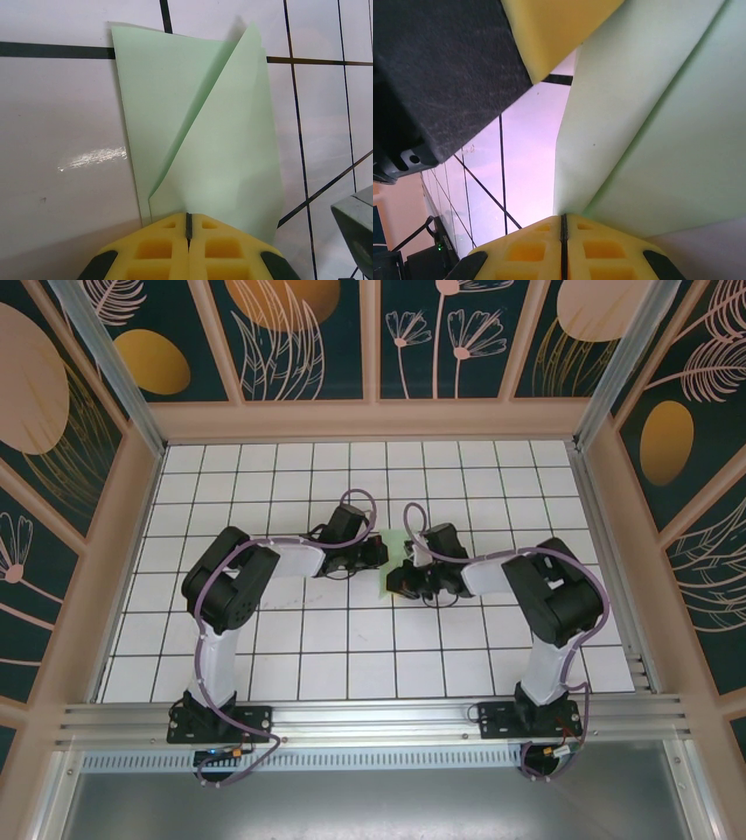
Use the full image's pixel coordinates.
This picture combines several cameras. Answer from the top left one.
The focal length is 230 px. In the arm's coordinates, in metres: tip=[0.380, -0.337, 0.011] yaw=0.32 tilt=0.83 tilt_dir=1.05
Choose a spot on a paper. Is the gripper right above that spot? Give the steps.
Paper: at (198, 117)
Going straight down, the gripper lands at: (182, 223)
Offset right in the picture ≈ 0.008 m
Offset up in the picture ≈ 0.045 m
Picture right, in the arm's axes = (cos(yaw), sin(yaw)) = (cos(0.32), sin(0.32)) = (0.949, 0.315)
Picture up, in the arm's axes = (-sin(yaw), cos(yaw)) = (-0.315, 0.949)
Move = offset right × picture right + offset up × picture up = 0.008 × (0.949, 0.315) + 0.045 × (-0.315, 0.949) = (-0.007, 0.045) m
Goal = tip + move = (0.380, -0.337) + (-0.007, 0.045) = (0.373, -0.292) m
Length of the move = √((-0.007)² + 0.045²) = 0.046 m
Lined up (within 0.02 m)? 0.046 ≥ 0.02, so no
